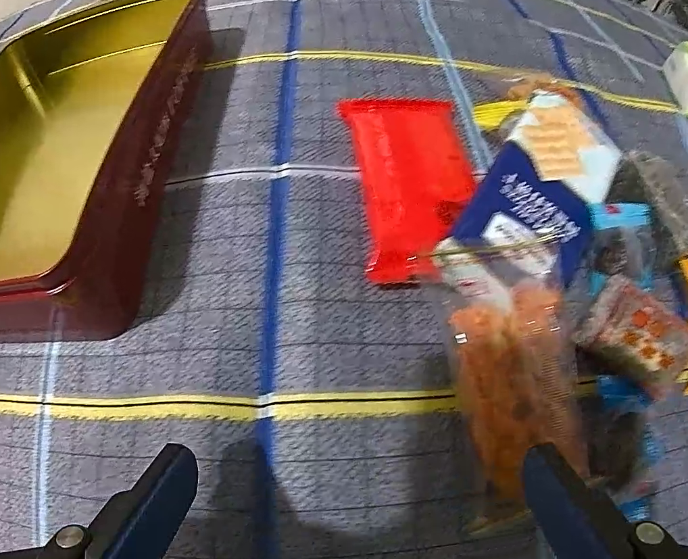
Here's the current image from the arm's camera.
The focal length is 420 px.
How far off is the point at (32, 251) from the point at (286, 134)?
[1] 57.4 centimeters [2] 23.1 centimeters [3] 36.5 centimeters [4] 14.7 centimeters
4
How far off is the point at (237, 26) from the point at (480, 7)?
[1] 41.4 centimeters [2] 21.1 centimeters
2
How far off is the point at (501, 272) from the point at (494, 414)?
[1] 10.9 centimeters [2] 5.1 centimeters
2
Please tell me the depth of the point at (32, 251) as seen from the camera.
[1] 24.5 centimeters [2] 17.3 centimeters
2
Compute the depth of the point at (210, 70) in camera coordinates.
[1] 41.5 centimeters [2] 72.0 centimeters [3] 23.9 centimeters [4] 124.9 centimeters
3
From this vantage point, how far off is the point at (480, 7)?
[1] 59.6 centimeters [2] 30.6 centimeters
2
